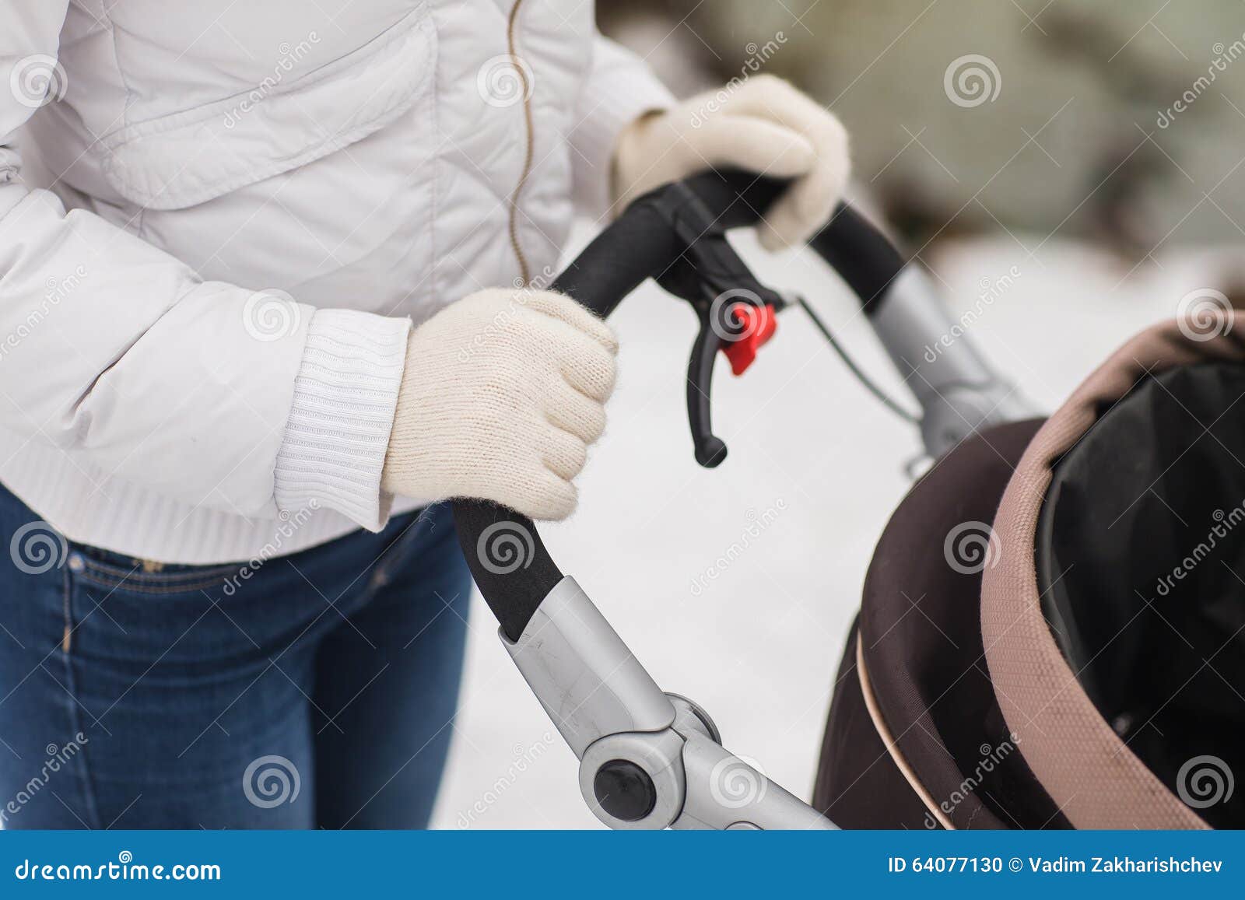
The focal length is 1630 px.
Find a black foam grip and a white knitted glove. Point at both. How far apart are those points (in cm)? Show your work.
Black foam grip: at (599, 292), depth ≈ 78.7 cm
White knitted glove: at (501, 401), depth ≈ 73.3 cm
Difference across the image ≈ 7.0 cm
Depth difference = 78.7 - 73.3 = 5.4 cm
Straight-line distance = sqrt(difference across the image^2 + depth difference^2) = sqrt(7.0^2 + 5.4^2) = 8.8 cm
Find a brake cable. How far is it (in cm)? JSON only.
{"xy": [857, 369], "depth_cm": 99.5}
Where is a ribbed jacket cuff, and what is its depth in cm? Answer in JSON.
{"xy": [342, 414], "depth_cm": 73.9}
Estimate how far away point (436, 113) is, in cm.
79.9
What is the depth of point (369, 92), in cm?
77.0
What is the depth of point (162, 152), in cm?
75.3
